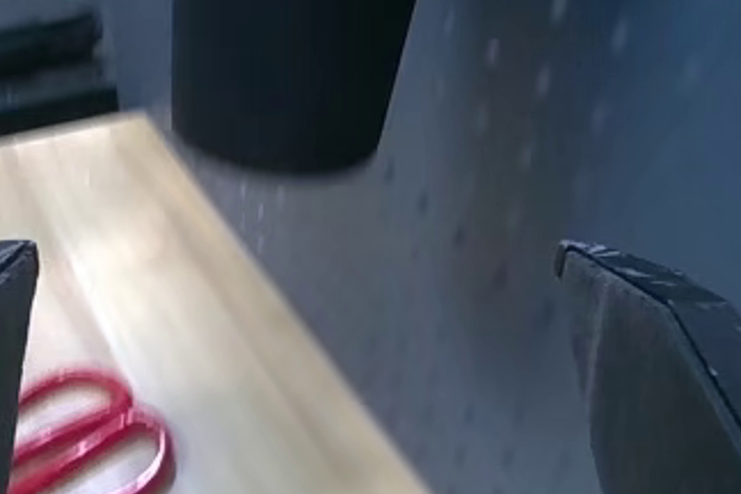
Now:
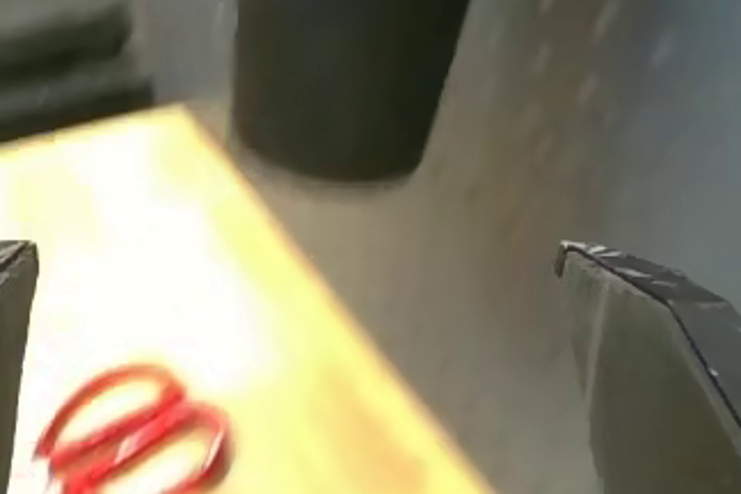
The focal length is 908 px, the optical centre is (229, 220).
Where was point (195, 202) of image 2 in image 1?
[153, 205]
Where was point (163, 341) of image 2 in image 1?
[112, 346]
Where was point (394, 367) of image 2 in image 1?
[349, 375]
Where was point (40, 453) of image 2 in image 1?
out of view
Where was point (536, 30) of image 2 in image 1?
[490, 18]
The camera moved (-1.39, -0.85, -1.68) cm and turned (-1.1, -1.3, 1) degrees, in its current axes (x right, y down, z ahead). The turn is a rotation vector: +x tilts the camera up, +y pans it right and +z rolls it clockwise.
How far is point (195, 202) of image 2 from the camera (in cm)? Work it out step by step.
Match in image 1: (153, 205)
Lens distortion: small
With the camera's turn undone = (153, 205) rotated by (1.1, 1.3, -1) degrees = (173, 189)
Shift in x = 173 - 195 = -22 px
Pixels from centre = 173 - 229 = -56 px
Depth = (focal length * move right - pixels from centre * move ahead) / shift = (908 * (-1.39) - (-56) * (-1.68)) / (-22) = (-1262.12 - 94.08) / (-22) = -1356.2 / (-22) = 61.6 cm
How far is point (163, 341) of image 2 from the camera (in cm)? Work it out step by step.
Match in image 1: (112, 346)
Lens distortion: small
With the camera's turn undone = (112, 346) rotated by (1.1, 1.3, -1) degrees = (135, 330)
Shift in x = 135 - 163 = -28 px
Pixels from centre = 135 - 229 = -94 px
Depth = (focal length * move right - pixels from centre * move ahead) / shift = (908 * (-1.39) - (-94) * (-1.68)) / (-28) = (-1262.12 - 157.92) / (-28) = -1420.04 / (-28) = 50.7 cm
